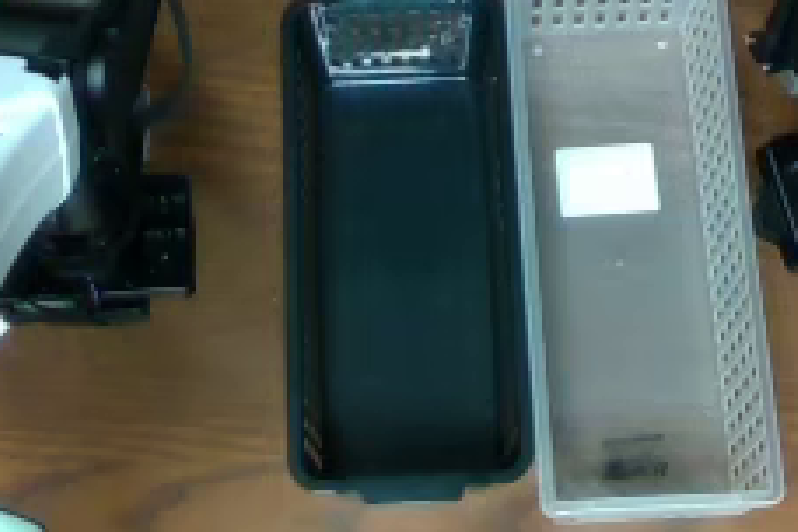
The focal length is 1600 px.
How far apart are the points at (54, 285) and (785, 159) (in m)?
0.356
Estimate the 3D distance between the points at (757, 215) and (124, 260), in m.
0.340
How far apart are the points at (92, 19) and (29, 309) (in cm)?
20.0
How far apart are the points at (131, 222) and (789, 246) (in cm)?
31.2
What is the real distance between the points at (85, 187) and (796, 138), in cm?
33.7
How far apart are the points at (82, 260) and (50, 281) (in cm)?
3.8
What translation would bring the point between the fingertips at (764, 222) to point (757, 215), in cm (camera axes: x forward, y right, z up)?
-0.9, -0.6, 0.3
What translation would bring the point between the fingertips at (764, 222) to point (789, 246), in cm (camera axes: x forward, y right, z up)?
-10.4, -1.0, -1.5
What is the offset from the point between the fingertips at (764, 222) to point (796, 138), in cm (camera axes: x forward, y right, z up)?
-10.1, -0.6, 3.7
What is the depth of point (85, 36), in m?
0.611
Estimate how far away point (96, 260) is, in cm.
74.0
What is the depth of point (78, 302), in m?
0.767
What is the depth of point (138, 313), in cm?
78.2
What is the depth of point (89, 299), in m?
0.765
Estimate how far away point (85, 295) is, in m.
0.762
